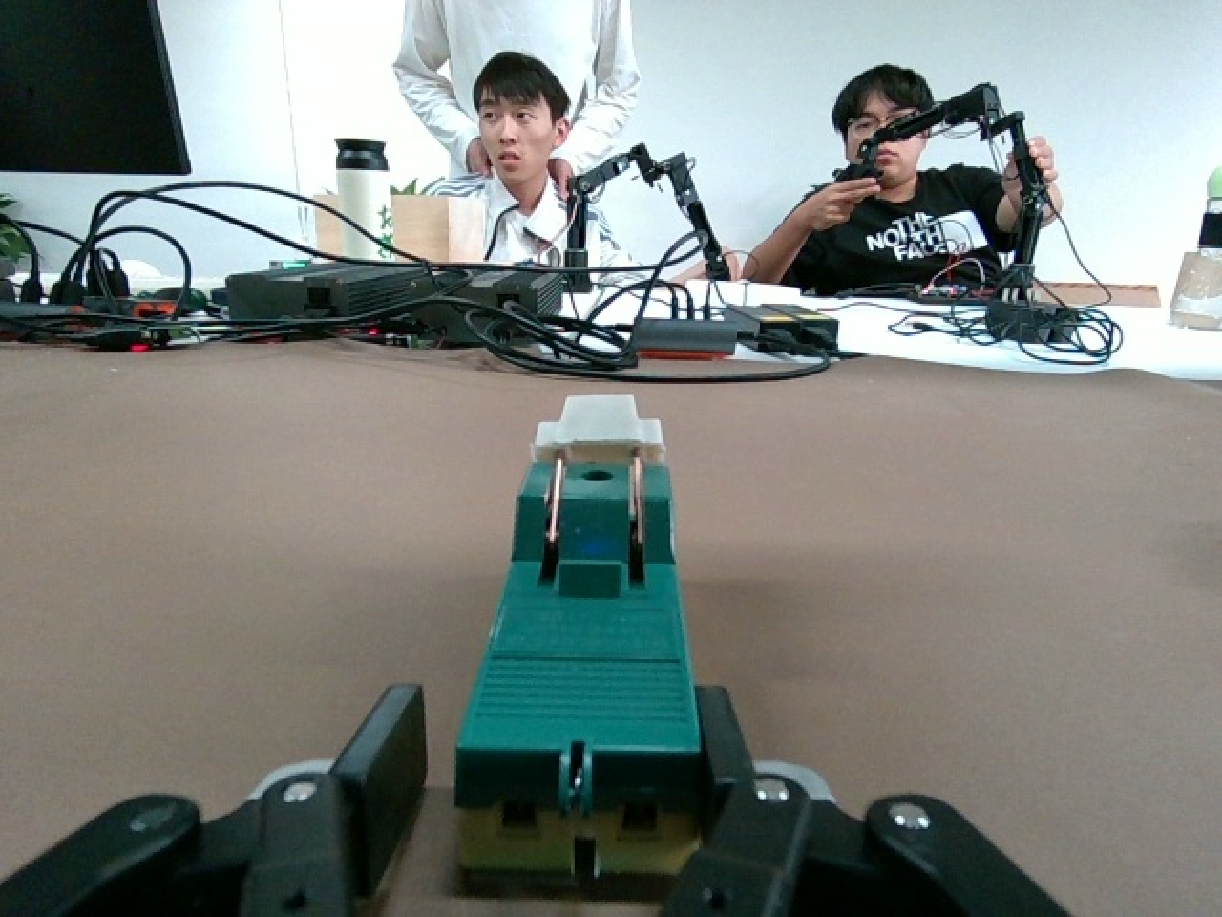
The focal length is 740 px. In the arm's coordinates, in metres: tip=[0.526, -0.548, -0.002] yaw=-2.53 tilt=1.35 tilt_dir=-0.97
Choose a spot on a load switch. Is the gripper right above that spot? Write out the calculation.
Load switch: at (583, 633)
Going straight down, the gripper lands at: (570, 747)
Gap right in the image ≈ 0.002 m
Gap up in the image ≈ 0.005 m
Image right, in the arm's axes = (cos(yaw), sin(yaw)) = (cos(-2.53), sin(-2.53)) = (-0.819, -0.574)
Image up, in the arm's axes = (-sin(yaw), cos(yaw)) = (0.574, -0.819)
Move = gap right · image right + gap up · image up = 0.002 · (-0.819, -0.574) + 0.005 · (0.574, -0.819) = (0.001, -0.005) m
New position = tip + move = (0.526, -0.548) + (0.001, -0.005) = (0.527, -0.553) m
Length of the move = √(0.001² + (-0.005)²) = 0.005 m
Lined up (within 0.02 m)? 0.005 < 0.02, so yes
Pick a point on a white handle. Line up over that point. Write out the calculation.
White handle: at (596, 432)
Going straight down, the gripper lands at: (570, 747)
Gap right in the image ≈ 0.003 m
Gap up in the image ≈ 0.074 m
Image right, in the arm's axes = (cos(yaw), sin(yaw)) = (cos(-2.53), sin(-2.53)) = (-0.819, -0.574)
Image up, in the arm's axes = (-sin(yaw), cos(yaw)) = (0.574, -0.819)
Move = gap right · image right + gap up · image up = 0.003 · (-0.819, -0.574) + 0.074 · (0.574, -0.819) = (0.040, -0.062) m
New position = tip + move = (0.526, -0.548) + (0.040, -0.062) = (0.566, -0.610) m
Length of the move = √(0.040² + (-0.062)²) = 0.074 m
Lined up already (within 0.02 m)? 0.074 ≥ 0.02, so no
